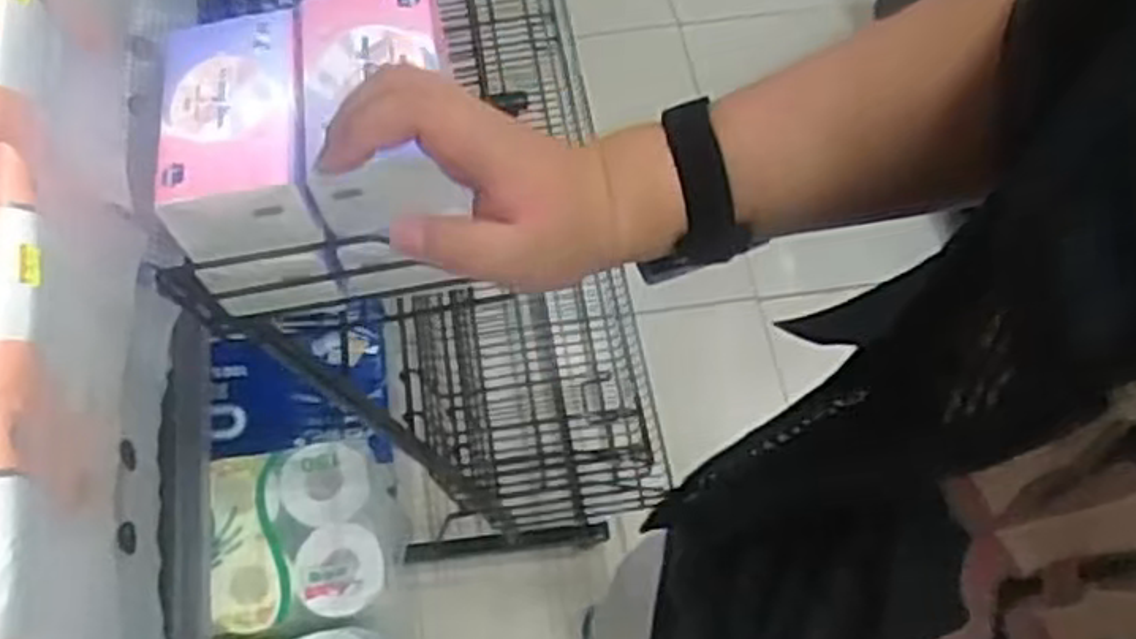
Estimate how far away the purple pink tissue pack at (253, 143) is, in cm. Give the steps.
Edges: (207, 22), (259, 315)
Real size: about 20.2 cm
Size in the image = sqrt((259 - 207)^2 + (315 - 22)^2) = 298 px
Focal length: about 1050 px
Distance = focal length * real size / size in the image = 1050 * 20.2 / 298 = 71.2 cm
